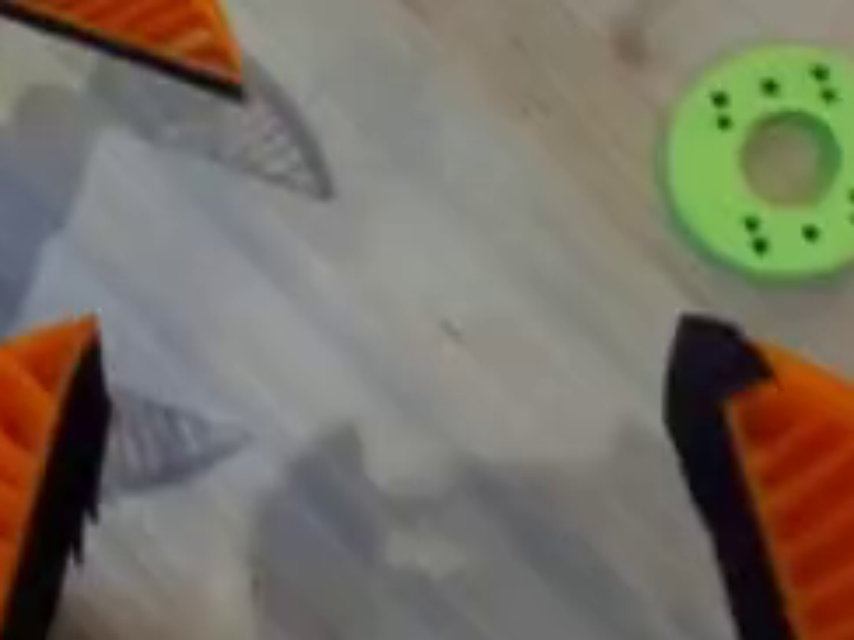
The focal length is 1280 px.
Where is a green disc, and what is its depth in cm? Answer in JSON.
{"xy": [778, 92], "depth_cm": 47.4}
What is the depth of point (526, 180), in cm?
49.5
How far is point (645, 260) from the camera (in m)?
0.491
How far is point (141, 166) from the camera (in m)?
0.501
